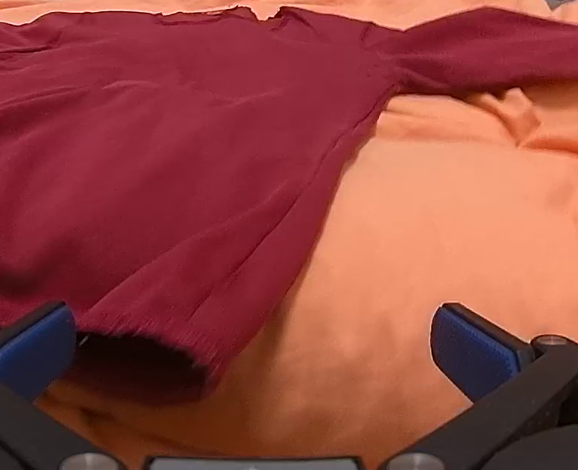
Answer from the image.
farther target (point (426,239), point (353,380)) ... point (426,239)
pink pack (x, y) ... not in view
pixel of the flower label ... flower label not visible
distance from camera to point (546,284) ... 9.2 inches
